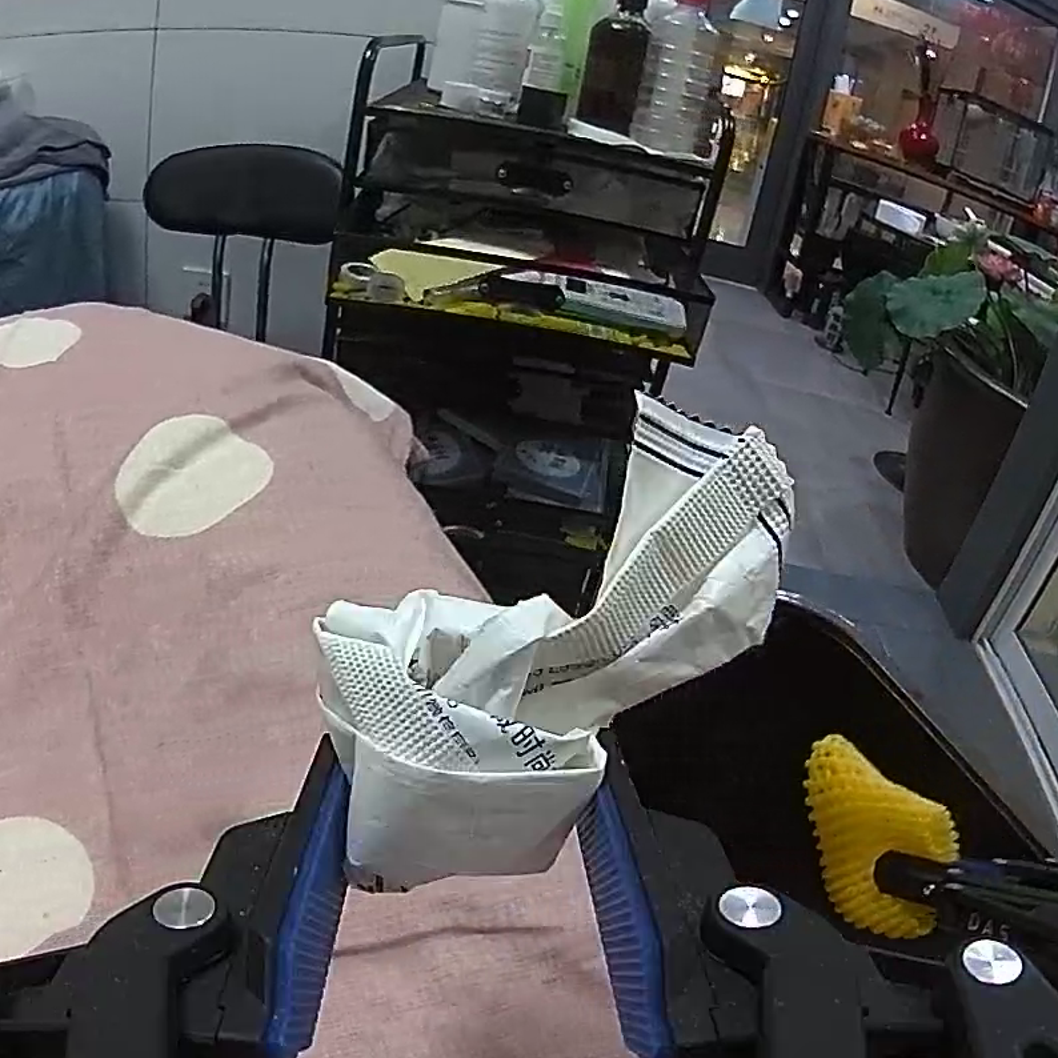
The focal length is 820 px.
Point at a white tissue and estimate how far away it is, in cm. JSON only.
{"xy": [465, 716], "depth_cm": 10.5}
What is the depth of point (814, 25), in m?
3.33
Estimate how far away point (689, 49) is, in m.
0.66
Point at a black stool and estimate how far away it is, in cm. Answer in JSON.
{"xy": [265, 192], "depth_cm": 99.1}
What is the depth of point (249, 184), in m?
0.99
